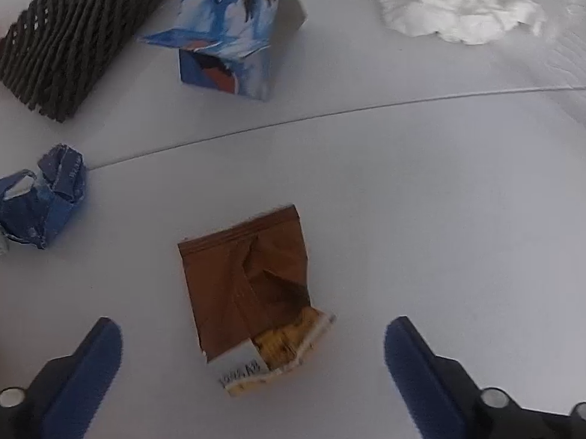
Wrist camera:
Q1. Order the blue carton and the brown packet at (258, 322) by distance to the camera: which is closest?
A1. brown packet

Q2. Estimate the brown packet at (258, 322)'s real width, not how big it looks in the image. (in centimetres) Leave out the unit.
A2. 4.4

